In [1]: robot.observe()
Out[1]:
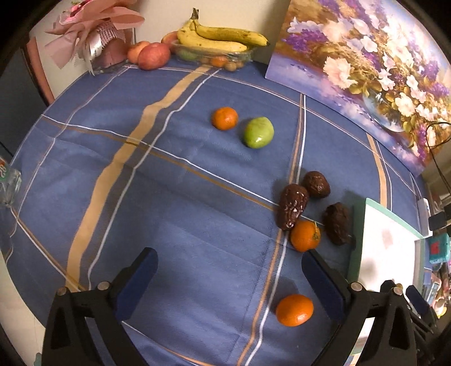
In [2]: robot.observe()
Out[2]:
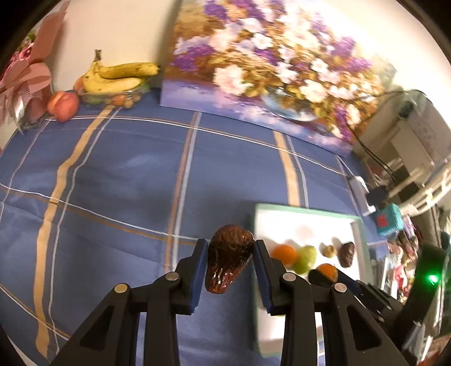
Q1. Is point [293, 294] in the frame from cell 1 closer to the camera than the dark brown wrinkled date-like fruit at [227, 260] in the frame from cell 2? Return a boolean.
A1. false

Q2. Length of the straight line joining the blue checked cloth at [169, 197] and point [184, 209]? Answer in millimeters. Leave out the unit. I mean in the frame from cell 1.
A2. 22

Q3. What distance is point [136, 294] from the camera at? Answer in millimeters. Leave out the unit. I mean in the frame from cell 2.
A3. 63

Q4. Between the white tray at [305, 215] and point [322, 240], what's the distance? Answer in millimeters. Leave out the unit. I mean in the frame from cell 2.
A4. 64

